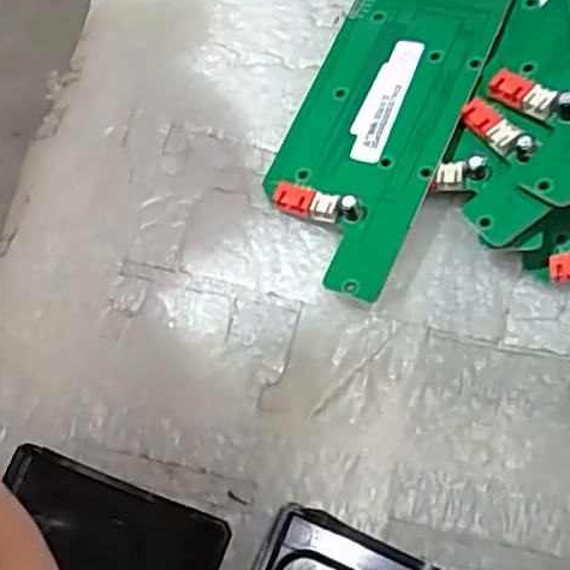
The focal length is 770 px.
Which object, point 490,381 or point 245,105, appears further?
point 245,105

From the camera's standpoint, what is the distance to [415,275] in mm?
256

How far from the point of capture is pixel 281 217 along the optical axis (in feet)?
0.857

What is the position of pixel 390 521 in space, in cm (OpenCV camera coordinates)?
(3.1, 7.1, 23.2)

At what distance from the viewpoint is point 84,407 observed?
23.8cm

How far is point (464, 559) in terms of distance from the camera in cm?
22.9

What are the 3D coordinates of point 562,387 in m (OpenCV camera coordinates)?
(0.087, 0.032, 0.246)

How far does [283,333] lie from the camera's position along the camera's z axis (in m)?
0.249

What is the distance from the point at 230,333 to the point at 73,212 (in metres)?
0.069

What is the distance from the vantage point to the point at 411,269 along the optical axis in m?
0.257

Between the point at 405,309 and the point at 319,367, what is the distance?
0.114 ft

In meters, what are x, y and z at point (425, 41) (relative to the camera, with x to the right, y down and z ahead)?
(0.049, -0.085, 0.271)

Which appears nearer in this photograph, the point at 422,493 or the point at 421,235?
the point at 422,493

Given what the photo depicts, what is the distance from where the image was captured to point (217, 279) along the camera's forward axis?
10.02 inches

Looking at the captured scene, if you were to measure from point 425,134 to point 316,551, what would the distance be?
0.137m

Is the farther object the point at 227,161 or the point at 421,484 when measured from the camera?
the point at 227,161

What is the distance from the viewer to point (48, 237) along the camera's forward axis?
0.255 meters

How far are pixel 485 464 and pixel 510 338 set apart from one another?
0.138 feet

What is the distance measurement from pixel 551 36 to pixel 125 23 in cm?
15.0

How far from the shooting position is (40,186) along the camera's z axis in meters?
0.265

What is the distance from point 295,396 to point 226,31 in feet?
0.451
